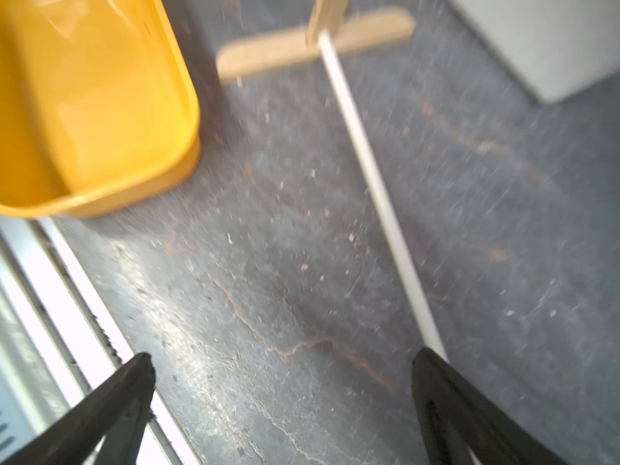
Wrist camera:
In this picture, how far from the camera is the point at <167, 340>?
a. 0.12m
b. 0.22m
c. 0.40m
b.
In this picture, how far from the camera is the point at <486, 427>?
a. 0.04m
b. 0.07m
b.
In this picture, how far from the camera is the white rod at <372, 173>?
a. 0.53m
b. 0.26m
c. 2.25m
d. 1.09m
b.
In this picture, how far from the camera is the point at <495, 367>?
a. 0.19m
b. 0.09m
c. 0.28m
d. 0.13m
c.
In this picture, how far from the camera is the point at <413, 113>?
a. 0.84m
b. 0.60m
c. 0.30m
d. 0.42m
c.
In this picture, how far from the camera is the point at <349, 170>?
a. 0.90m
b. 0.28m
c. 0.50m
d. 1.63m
b.
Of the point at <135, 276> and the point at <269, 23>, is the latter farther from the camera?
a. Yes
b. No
a.
